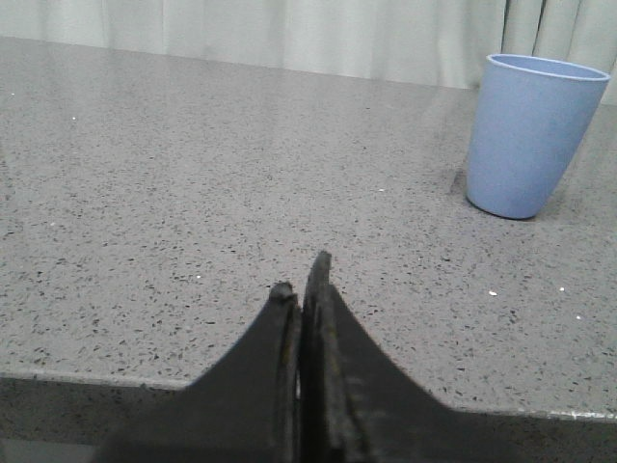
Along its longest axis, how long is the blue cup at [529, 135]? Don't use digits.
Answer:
one hundred twenty-one millimetres
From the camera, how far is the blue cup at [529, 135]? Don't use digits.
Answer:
three hundred thirteen millimetres
